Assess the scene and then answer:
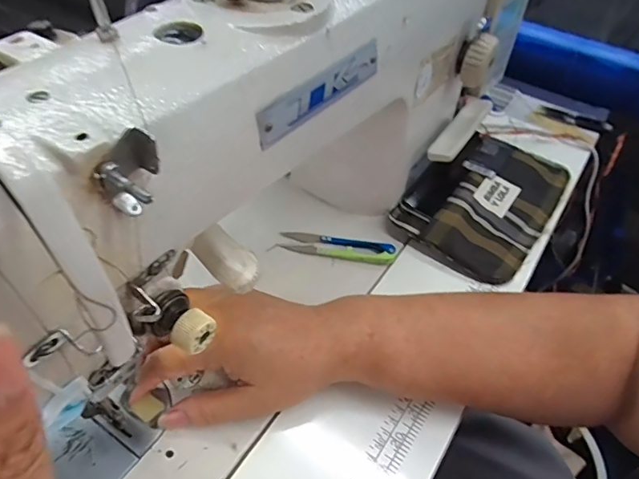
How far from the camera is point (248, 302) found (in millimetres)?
323

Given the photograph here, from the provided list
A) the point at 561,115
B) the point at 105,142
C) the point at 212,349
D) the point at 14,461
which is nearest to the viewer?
the point at 14,461

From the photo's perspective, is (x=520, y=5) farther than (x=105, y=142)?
Yes

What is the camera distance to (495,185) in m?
0.468

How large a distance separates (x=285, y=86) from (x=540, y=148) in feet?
1.322

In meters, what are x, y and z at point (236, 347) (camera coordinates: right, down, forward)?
(-0.052, 0.068, 0.301)

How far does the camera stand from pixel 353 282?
1.368ft

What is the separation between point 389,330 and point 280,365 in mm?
75

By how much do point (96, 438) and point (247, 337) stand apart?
0.394ft

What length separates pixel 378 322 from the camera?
31.7 centimetres

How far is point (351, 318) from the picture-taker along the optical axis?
1.052 feet

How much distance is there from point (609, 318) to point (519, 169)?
220mm

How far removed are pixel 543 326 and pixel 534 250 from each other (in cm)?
13.4

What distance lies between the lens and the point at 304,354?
304mm

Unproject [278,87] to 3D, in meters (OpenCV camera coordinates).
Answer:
(-0.019, -0.072, 0.228)

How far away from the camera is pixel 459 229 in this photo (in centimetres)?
42.8

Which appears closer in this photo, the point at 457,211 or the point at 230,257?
the point at 230,257

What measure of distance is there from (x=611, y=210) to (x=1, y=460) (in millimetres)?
991

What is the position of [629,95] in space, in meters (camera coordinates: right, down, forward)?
(0.385, -0.178, 0.581)

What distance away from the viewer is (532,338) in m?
0.308

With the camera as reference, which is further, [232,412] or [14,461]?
[232,412]

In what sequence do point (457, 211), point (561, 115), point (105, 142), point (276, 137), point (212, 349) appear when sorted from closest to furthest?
point (105, 142), point (276, 137), point (212, 349), point (457, 211), point (561, 115)

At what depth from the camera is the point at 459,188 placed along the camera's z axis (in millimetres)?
459
